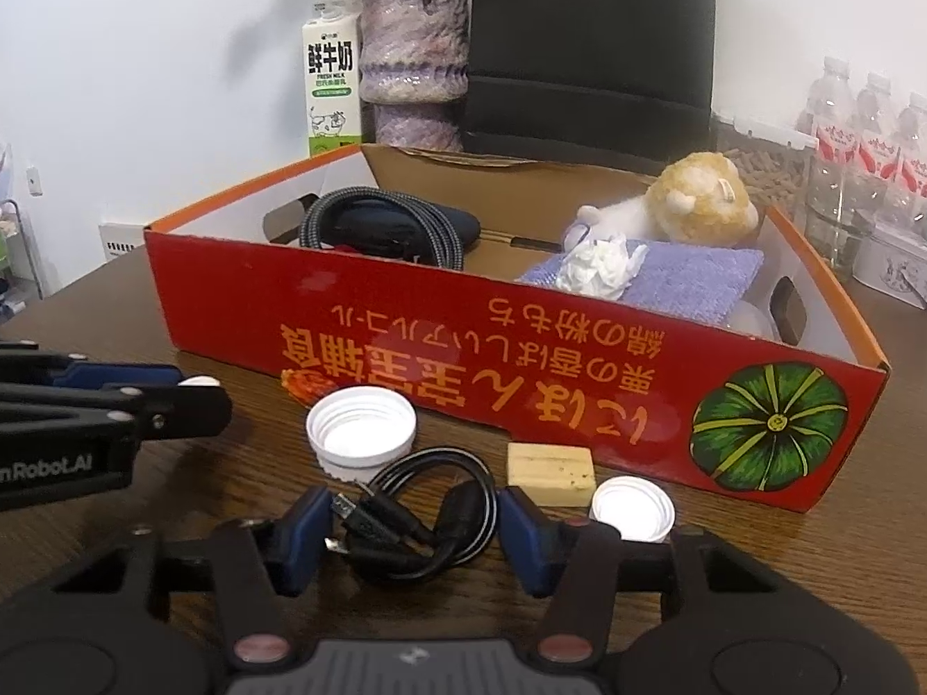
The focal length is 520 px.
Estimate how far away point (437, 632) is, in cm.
13.9
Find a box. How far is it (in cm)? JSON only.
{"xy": [485, 360], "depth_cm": 18.6}
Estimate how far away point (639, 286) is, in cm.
20.2
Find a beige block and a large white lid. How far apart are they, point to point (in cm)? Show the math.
Beige block: at (550, 466), depth ~ 17.8 cm
Large white lid: at (361, 426), depth ~ 19.7 cm
Offset in the image plane ~ 7.0 cm
Depth offset = 19.7 - 17.8 = 1.9 cm
Total distance = sqrt(offset in the image plane**2 + depth offset**2) = sqrt(7.0**2 + 1.9**2) = 7.3 cm
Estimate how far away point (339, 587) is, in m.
0.152
